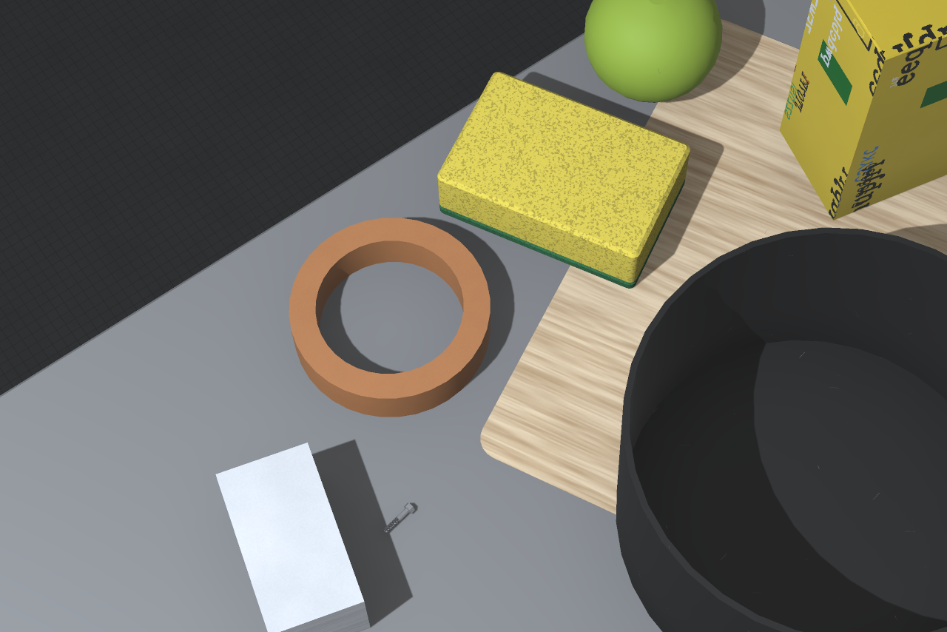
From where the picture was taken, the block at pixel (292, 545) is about 0.884 meters away.
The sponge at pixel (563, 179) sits 0.973 meters from the camera.
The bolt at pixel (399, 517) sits 0.930 meters from the camera.
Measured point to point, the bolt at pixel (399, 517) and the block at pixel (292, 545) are 0.068 meters apart.
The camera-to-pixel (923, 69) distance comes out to 0.888 meters.
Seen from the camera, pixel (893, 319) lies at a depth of 0.926 meters.
